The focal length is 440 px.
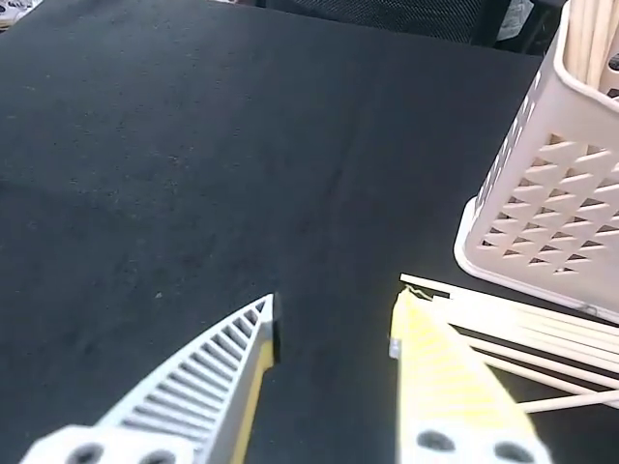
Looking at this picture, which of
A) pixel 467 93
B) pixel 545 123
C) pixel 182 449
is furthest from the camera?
pixel 467 93

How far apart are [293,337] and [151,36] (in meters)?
0.304

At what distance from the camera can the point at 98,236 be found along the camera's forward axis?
303 mm

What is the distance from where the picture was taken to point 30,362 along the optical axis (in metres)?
0.263

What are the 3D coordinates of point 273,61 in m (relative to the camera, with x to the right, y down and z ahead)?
(-0.023, -0.146, 0.387)

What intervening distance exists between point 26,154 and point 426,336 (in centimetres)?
34.1

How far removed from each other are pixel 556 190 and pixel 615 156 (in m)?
0.039

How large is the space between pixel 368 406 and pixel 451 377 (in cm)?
17.4

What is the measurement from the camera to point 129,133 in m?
0.346

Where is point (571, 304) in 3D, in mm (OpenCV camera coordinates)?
(172, 49, 279)

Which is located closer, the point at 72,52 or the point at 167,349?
the point at 167,349

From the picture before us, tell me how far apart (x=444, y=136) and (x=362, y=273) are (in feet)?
0.444

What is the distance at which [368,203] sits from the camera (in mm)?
314

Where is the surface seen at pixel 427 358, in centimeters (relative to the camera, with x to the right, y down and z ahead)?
(2.9, 2.9, 9.9)

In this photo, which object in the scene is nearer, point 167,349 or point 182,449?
point 182,449

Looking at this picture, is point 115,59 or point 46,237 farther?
point 115,59

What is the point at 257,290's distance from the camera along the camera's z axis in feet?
0.930

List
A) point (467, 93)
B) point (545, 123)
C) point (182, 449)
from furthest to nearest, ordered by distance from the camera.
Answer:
1. point (467, 93)
2. point (545, 123)
3. point (182, 449)

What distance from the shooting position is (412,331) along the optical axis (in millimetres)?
110

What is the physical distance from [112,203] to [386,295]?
0.662 feet

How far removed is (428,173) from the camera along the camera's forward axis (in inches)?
12.87

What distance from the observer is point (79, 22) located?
410 millimetres

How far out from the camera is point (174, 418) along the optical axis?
0.081 m
